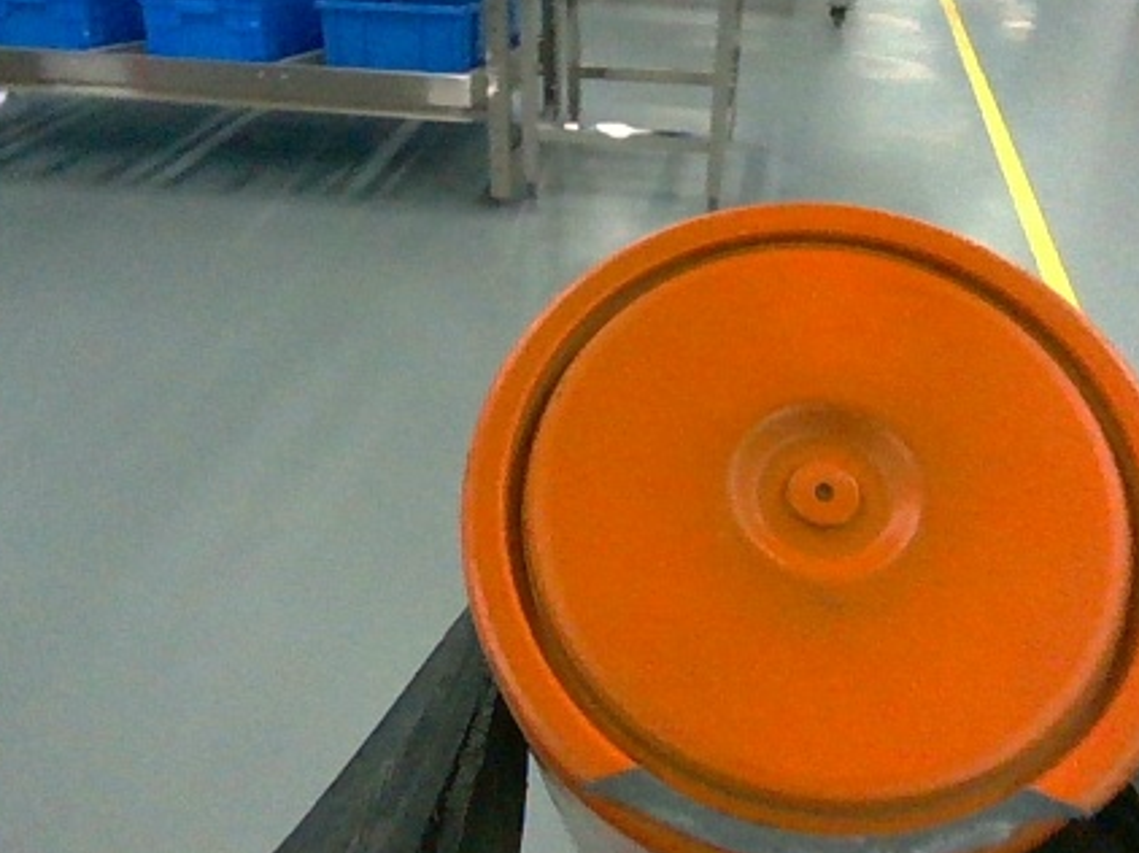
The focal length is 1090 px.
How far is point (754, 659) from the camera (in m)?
0.063
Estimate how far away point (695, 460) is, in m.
0.066
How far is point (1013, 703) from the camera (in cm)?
6.1
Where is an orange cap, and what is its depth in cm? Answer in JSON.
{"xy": [832, 552], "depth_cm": 6.5}
